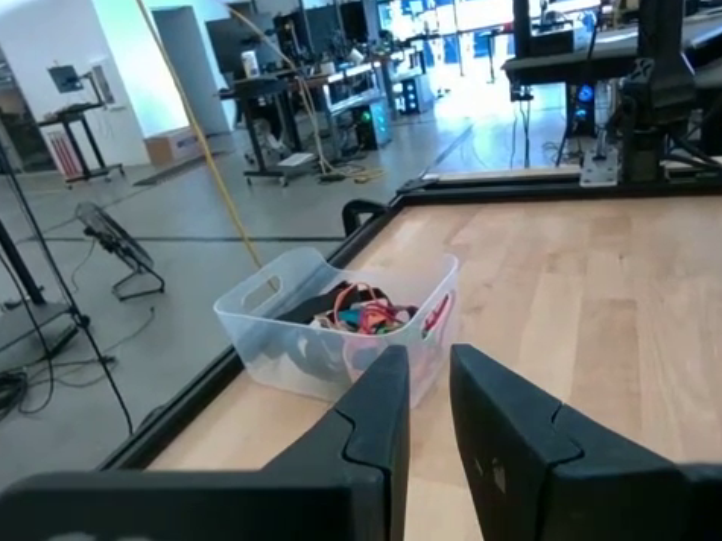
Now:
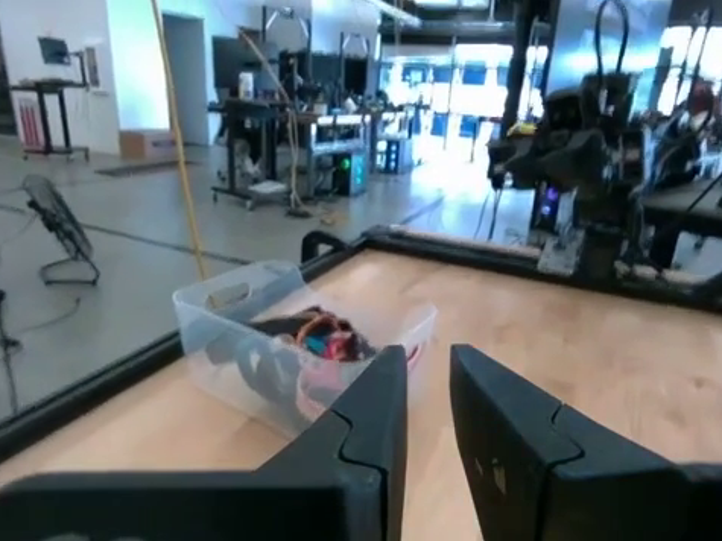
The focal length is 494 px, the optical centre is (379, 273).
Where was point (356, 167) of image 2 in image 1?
[377, 117]
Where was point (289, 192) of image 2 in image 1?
[317, 159]
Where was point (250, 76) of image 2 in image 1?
[251, 53]
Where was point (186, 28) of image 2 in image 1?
[177, 20]
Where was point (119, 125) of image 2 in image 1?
[142, 134]
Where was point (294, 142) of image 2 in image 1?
[310, 107]
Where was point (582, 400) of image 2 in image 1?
[643, 312]
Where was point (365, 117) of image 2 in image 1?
[374, 64]
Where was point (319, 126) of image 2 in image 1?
[331, 85]
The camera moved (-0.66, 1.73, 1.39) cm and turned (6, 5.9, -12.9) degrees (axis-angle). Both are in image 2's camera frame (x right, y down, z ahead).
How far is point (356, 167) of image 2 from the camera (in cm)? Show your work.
In image 1: (377, 117)
Lens distortion: small
Without the rotation = (377, 117) rotated by (-6, -5.9, 12.9) degrees = (355, 169)
Shift in y = 169 − 167 = 2 px, too small to triangulate
Estimated depth ≈ 495.3 cm
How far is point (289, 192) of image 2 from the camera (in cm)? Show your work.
In image 1: (317, 159)
Lens distortion: small
Without the rotation = (317, 159) rotated by (-6, -5.9, 12.9) degrees = (288, 194)
Shift in y = 194 − 192 = 2 px, too small to triangulate
Estimated depth ≈ 477.2 cm
